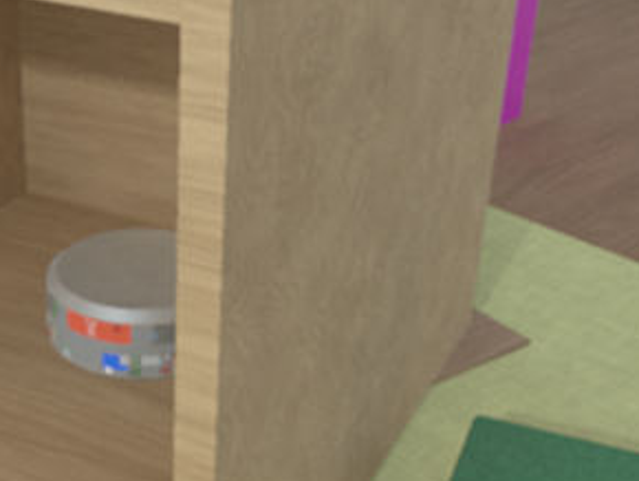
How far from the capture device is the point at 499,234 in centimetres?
71.7

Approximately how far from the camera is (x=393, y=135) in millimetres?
416

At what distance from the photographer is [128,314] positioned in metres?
0.513

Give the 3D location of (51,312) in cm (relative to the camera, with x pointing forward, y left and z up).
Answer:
(53.5, 11.7, -3.1)

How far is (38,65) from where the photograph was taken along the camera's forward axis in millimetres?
656

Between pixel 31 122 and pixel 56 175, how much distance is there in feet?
0.105

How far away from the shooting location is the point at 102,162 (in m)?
0.665

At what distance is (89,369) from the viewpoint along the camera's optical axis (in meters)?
0.527

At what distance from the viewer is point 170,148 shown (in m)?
0.645

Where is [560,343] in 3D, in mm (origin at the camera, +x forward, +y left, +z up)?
(614, -117, -50)

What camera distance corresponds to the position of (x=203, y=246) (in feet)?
0.990
